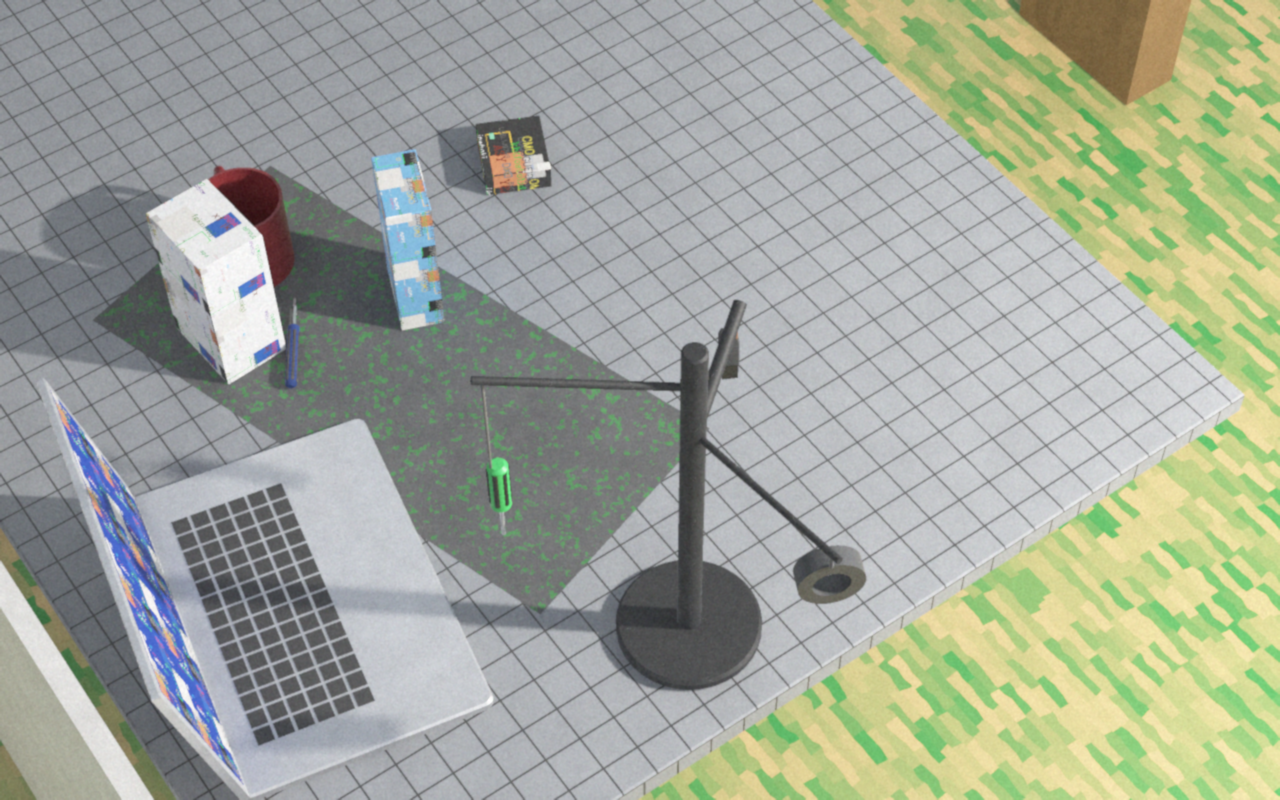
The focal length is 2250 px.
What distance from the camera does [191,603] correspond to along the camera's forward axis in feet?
6.895

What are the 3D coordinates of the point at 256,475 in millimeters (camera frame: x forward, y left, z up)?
(2189, 373, -73)

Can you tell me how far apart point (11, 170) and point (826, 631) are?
40.86 inches

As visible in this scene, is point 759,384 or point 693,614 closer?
point 693,614

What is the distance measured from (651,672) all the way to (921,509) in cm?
32.2

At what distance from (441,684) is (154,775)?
1.133 meters

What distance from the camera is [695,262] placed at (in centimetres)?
236.4

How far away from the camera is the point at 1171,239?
3607 millimetres

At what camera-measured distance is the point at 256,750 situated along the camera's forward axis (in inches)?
79.09

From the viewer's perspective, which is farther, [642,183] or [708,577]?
[642,183]

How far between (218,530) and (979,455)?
74.2cm

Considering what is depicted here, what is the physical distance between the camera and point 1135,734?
307.4cm

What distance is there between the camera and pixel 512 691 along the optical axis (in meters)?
2.057

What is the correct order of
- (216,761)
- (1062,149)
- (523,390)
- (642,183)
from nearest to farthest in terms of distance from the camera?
(216,761), (523,390), (642,183), (1062,149)

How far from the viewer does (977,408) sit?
2247mm

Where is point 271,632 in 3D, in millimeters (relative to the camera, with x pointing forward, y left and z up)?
(2081, 341, -215)

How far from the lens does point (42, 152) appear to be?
8.084ft
